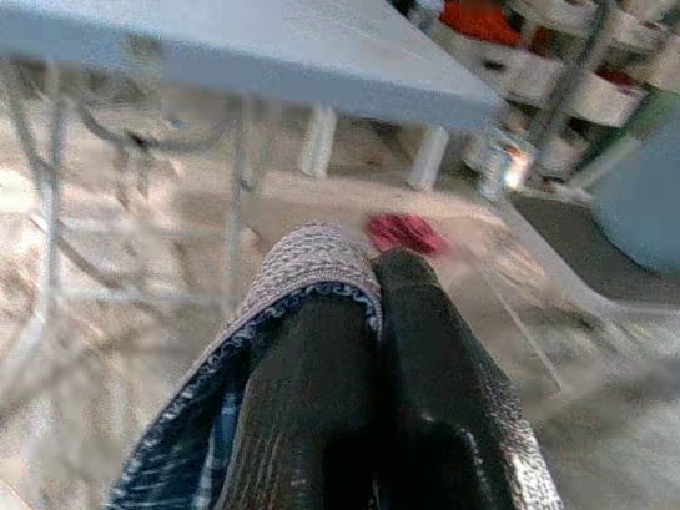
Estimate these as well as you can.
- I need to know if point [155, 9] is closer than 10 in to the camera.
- No.
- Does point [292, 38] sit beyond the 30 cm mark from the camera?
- Yes.
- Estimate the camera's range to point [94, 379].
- Roughly 94.1 cm.
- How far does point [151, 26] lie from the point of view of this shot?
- Roughly 42.4 cm.
